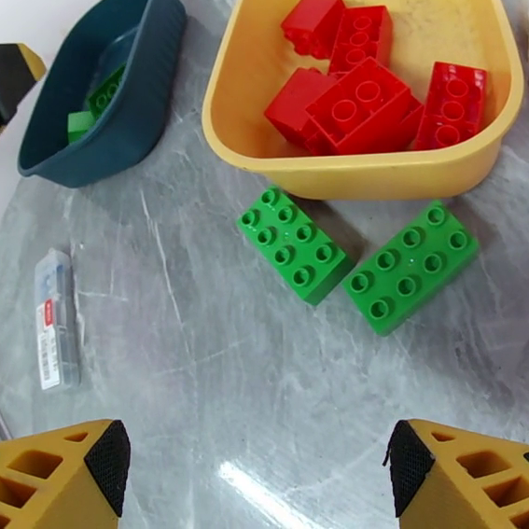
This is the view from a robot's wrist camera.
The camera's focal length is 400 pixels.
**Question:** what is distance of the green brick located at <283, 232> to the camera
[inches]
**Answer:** 8.2 in

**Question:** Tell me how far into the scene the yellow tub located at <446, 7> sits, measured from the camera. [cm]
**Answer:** 21.4 cm

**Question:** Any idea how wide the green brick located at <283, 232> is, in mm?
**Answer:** 29 mm

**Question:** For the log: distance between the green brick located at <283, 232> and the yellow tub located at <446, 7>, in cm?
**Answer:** 20.4 cm

